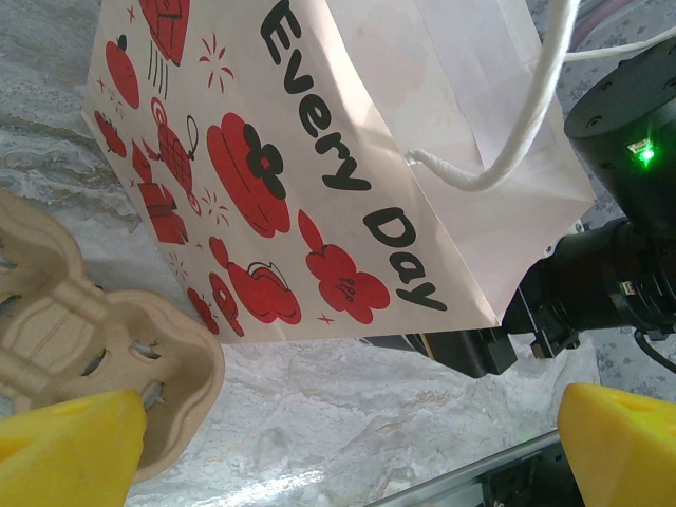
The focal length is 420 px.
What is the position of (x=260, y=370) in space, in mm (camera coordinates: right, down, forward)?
(-72, 100, 358)

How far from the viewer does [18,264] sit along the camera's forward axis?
0.866ft

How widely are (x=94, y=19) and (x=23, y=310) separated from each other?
245mm

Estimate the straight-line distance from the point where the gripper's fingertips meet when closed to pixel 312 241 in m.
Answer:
0.090

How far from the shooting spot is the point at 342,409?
15.63 inches

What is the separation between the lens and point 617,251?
20.9cm

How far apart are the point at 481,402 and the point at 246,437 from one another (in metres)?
0.305

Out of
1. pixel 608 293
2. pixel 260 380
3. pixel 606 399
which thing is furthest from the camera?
pixel 260 380

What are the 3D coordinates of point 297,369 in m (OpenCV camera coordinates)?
(-0.042, 0.105, 0.378)

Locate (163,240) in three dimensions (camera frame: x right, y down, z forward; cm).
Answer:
(-13.7, -1.0, 31.4)

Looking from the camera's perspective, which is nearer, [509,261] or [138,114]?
[509,261]

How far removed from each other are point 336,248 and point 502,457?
479mm

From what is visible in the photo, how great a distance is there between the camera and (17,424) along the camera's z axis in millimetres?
74

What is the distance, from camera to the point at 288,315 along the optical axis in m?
0.225

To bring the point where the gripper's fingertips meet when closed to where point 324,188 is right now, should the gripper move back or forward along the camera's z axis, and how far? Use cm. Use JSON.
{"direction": "forward", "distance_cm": 5.6}

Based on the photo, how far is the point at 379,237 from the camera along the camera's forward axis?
145 mm

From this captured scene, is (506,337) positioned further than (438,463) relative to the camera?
No

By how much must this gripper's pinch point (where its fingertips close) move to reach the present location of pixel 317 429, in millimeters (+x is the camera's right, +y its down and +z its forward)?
(-25, 125, 285)

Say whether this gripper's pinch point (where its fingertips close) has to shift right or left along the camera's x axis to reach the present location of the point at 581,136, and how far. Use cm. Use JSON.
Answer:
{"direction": "right", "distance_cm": 9.4}

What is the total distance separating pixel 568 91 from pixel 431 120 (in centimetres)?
76.6

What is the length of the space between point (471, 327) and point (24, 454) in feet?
0.392

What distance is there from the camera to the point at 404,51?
242 millimetres

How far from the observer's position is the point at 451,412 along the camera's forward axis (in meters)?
0.478

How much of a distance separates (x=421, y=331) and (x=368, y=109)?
0.275 feet

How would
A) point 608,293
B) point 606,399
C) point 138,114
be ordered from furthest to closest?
1. point 138,114
2. point 608,293
3. point 606,399

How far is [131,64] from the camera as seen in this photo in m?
0.218

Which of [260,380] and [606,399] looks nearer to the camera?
[606,399]
